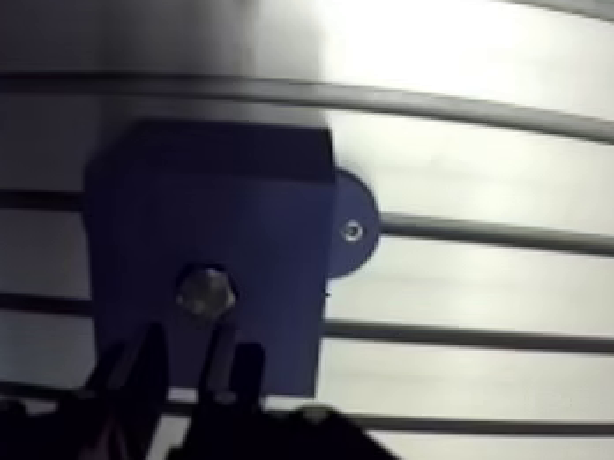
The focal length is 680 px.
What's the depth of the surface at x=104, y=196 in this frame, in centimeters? 19.3
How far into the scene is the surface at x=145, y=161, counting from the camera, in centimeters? 20.3
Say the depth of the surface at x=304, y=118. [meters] 0.256
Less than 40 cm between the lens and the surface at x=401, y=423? yep
